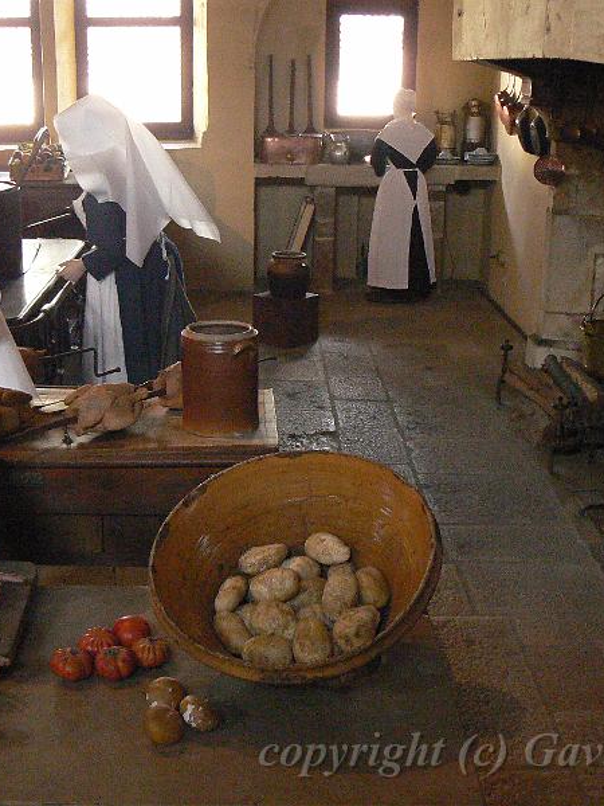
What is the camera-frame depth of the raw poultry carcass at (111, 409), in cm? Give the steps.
Opposite edges: (66, 408), (146, 399)
True span across the line of sight: about 24.1 cm
Span in pixels = sqrt((146 - 66)^2 + (408 - 399)^2) = 81 px
Focal length: about 1130 px
Depth = focal length * true span / span in pixels = 1130 * 24.1 / 81 = 336.2 cm
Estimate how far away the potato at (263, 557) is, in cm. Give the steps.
Opposite edges: (237, 567), (288, 548)
True span across the line of sight: about 10.7 cm
Span in pixels = sqrt((288 - 237)^2 + (567 - 548)^2) = 54 px
Depth = focal length * true span / span in pixels = 1130 * 10.7 / 54 = 223.9 cm
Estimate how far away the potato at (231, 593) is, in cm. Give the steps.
Opposite edges: (239, 575), (223, 612)
True span across the line of sight: about 8.0 cm
Span in pixels = sqrt((239 - 223)^2 + (612 - 575)^2) = 40 px
Depth = focal length * true span / span in pixels = 1130 * 8.0 / 40 = 226.0 cm
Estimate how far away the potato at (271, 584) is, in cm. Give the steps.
Opposite edges: (249, 584), (300, 584)
True span across the line of sight: about 9.8 cm
Span in pixels = 300 - 249 = 51 px
Depth = focal length * true span / span in pixels = 1130 * 9.8 / 51 = 217.1 cm
